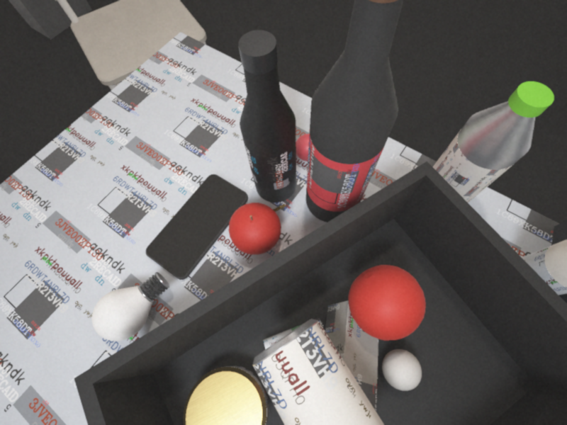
Is the bottle at (267, 120) further away from the camera than the bulb at (127, 309)?
A) Yes
B) No
B) No

Is the phone at (196, 227) further away from the camera than the spot at (275, 390)?
A) Yes
B) No
A) Yes

Is the spot at (447, 270) further away from the camera than the spot at (360, 324)?
A) Yes
B) No
A) Yes

Is the spot at (67, 361) further away from the camera than the spot at (497, 244)?
A) Yes
B) No
A) Yes

Is the spot at (412, 132) further away from the camera than the spot at (431, 375)?
A) Yes
B) No
A) Yes

Please determine how far apart the spot at (447, 270) and the spot at (360, 324) are.
A) 15 cm
B) 33 cm
C) 155 cm
D) 72 cm
A) 15 cm

Give me the direct distance from the phone at (196, 227) to the bulb at (127, 309).
A) 13 cm
B) 24 cm
A) 13 cm

